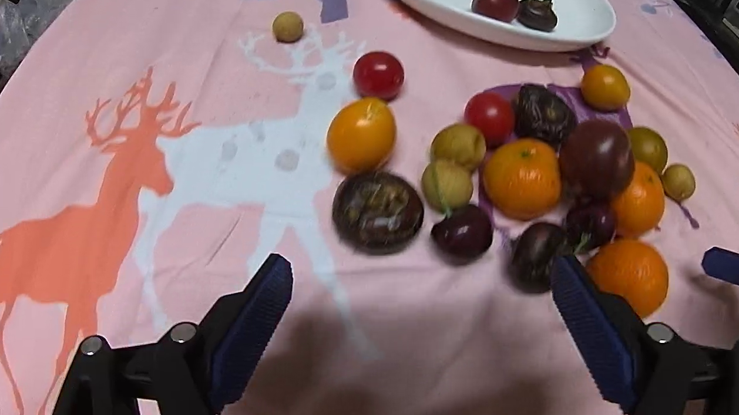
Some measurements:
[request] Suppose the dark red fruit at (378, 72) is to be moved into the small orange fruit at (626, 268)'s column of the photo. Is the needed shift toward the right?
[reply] yes
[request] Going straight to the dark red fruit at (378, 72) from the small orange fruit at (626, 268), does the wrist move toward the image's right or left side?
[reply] left
